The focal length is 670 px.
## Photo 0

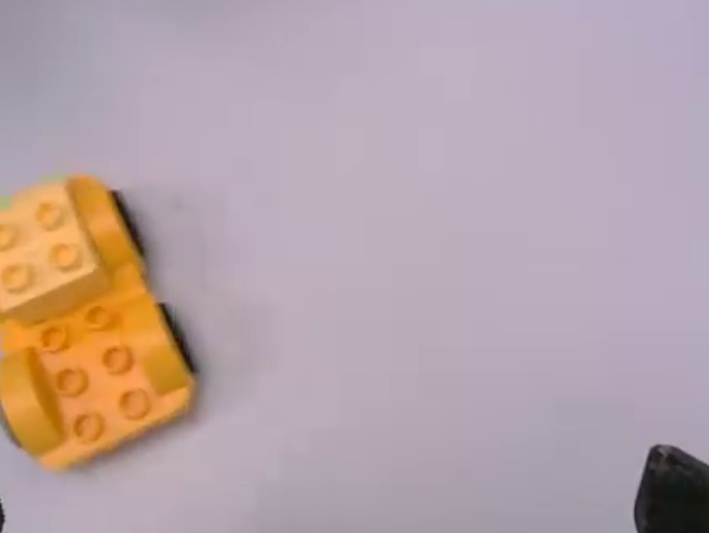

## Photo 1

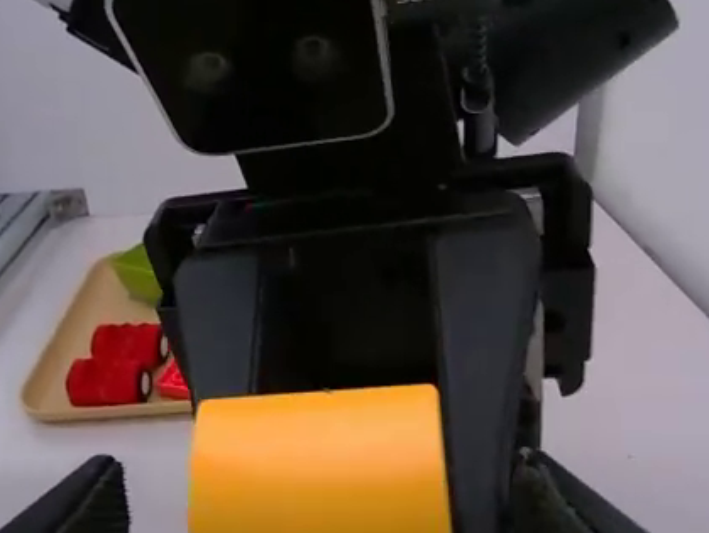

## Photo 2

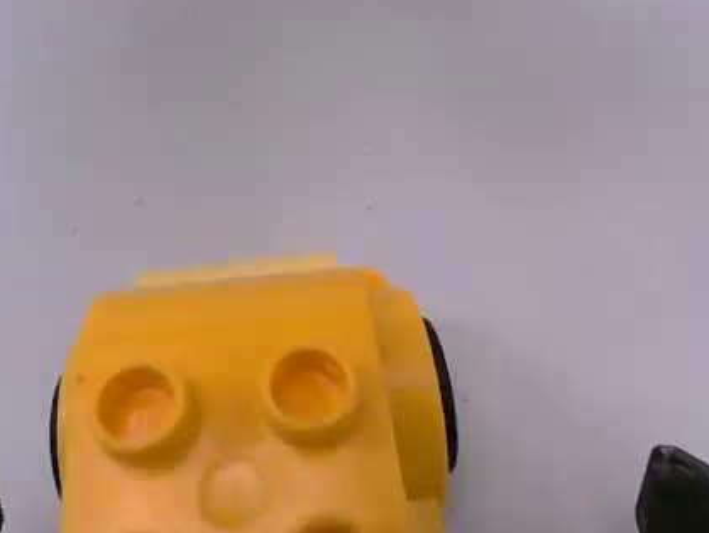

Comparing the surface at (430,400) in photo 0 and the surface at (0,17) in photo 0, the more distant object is the surface at (0,17) in photo 0.
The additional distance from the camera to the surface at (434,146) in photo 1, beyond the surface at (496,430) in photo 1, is 34 millimeters.
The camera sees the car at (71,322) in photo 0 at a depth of 215 millimeters.
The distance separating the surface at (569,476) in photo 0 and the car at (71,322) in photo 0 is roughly 175 millimeters.
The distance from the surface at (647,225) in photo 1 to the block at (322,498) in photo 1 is 734 millimeters.
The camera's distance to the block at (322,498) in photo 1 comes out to 82 millimeters.
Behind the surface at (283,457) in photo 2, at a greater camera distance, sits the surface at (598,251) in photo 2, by 77 millimeters.
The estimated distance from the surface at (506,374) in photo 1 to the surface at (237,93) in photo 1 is 66 millimeters.
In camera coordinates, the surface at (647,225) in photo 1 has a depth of 738 millimeters.
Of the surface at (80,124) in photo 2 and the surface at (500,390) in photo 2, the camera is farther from the surface at (80,124) in photo 2.
